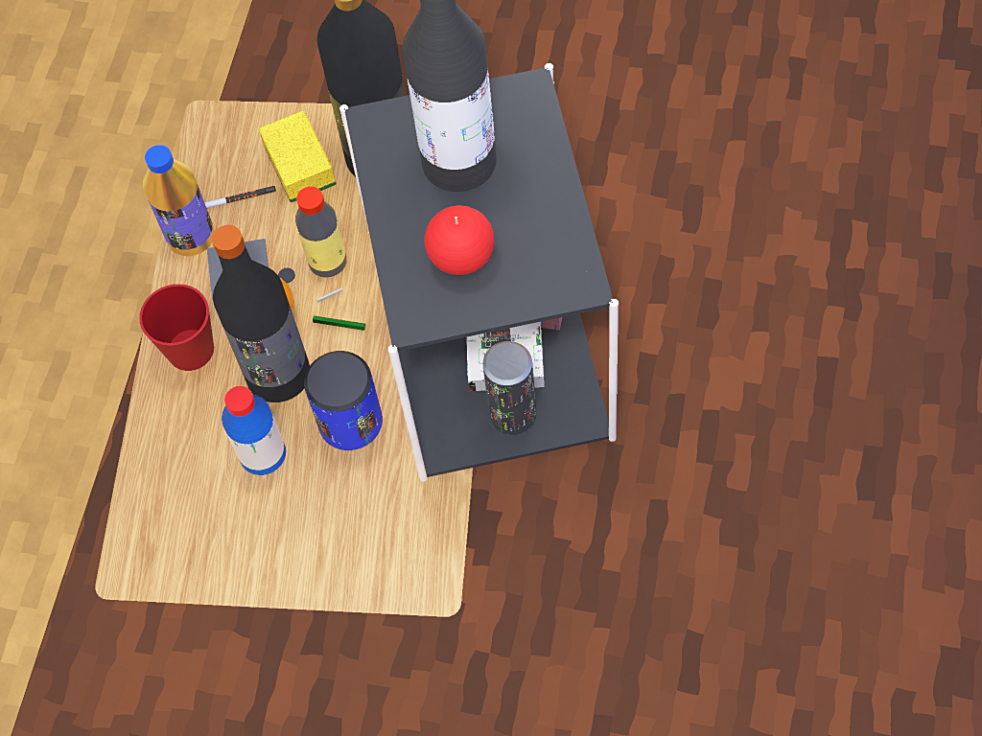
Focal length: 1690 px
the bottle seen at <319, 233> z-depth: 193 cm
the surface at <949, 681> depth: 175 cm
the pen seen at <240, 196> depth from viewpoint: 207 cm
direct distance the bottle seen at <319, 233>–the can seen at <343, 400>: 22 cm
